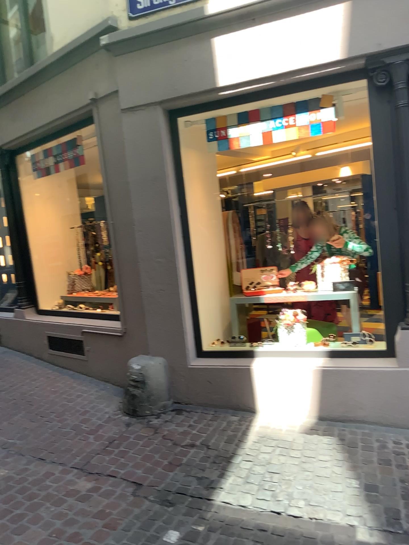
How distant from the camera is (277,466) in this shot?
3.04 meters

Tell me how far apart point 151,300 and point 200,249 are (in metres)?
0.69

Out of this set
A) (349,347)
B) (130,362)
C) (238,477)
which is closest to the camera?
(238,477)

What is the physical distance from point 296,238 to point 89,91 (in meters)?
2.42

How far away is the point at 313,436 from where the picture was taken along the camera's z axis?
3408 millimetres

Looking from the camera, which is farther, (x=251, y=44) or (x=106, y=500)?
(x=251, y=44)

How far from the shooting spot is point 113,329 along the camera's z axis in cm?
449

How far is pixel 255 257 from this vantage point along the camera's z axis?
15.9 feet

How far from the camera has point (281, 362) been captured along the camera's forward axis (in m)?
3.77

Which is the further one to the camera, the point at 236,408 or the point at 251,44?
the point at 236,408

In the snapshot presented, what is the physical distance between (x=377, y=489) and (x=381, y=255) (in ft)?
5.53

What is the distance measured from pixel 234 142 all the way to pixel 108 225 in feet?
4.75

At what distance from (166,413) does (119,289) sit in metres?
1.23

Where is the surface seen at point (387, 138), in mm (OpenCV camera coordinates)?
(1345, -978, 3346)

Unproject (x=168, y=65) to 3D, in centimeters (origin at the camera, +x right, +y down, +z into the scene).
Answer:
(-31, -169, 375)

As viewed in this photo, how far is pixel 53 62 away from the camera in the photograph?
14.1 feet

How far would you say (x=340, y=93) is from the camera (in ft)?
11.5

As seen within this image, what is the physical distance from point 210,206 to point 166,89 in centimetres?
122

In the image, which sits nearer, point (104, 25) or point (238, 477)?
point (238, 477)

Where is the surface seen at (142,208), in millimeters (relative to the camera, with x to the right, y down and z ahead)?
(-549, -546, 3979)

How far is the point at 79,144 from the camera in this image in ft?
15.8

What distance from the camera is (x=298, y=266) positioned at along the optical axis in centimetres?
457

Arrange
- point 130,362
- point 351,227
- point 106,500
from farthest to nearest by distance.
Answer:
1. point 351,227
2. point 130,362
3. point 106,500
